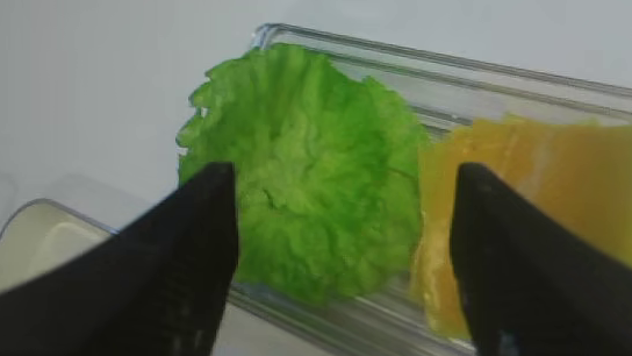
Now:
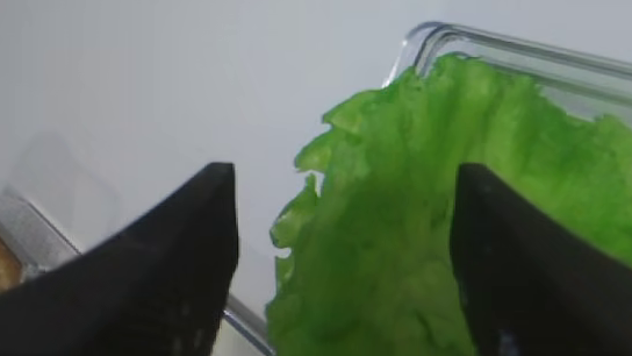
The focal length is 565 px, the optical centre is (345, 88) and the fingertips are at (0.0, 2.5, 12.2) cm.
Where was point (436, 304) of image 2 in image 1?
[274, 183]
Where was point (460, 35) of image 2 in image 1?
[286, 30]
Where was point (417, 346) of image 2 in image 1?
[263, 207]
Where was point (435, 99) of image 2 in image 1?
[270, 65]
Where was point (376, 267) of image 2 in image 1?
[239, 159]
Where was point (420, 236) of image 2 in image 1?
[263, 143]
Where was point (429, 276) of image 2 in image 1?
[269, 166]
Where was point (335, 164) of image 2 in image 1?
[214, 100]
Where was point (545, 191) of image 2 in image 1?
[335, 118]
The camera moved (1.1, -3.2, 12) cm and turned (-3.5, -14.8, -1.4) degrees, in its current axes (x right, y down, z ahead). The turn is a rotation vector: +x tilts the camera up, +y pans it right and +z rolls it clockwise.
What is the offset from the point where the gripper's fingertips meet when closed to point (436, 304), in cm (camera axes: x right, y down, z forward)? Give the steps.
Match in image 1: (274, 183)
Lens distortion: small
Corrected for the turn = (274, 183) rotated by (3.5, 14.8, 1.4) degrees = (419, 148)
Disparity in y = 148 - 304 = -156 px
Pixels from centre = 148 - 88 = 60 px
Depth = (focal length · move down - pixels from centre · move ahead) / disparity = (565 · (-3.2) - 60 · 12) / (-156) = (-1808 - 720) / (-156) = -2528 / (-156) = 16.2 cm
Right of the camera = (x - centre x) · depth / focal length = (436 - 345) · 16.2 / 565 = 2.6 cm
Down from the camera = (y - centre y) · depth / focal length = (304 - 88) · 16.2 / 565 = 6.2 cm
Offset = (right, down, depth) - fingertips = (2.6, 6.2, 16.2) - (0.0, 2.5, 12.2) = (2.6, 3.7, 4.0) cm
Between the fingers? no
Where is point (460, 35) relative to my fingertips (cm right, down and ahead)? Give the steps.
Match in image 1: (286, 30)
Lens distortion: small
Corrected for the turn = (286, 30) rotated by (3.5, 14.8, 1.4) degrees = (435, -5)
Disparity in y = -5 - 35 = -40 px
Pixels from centre = -5 - 88 = -93 px
Depth = (focal length · move down - pixels from centre · move ahead) / disparity = (565 · (-3.2) - (-93) · 12) / (-40) = (-1808 - (-1116)) / (-40) = -692 / (-40) = 17.3 cm
Right of the camera = (x - centre x) · depth / focal length = (460 - 345) · 17.3 / 565 = 3.5 cm
Down from the camera = (y - centre y) · depth / focal length = (35 - 88) · 17.3 / 565 = -1.6 cm
Offset = (right, down, depth) - fingertips = (3.5, -1.6, 17.3) - (0.0, 2.5, 12.2) = (3.5, -4.1, 5.1) cm
Between the fingers? no
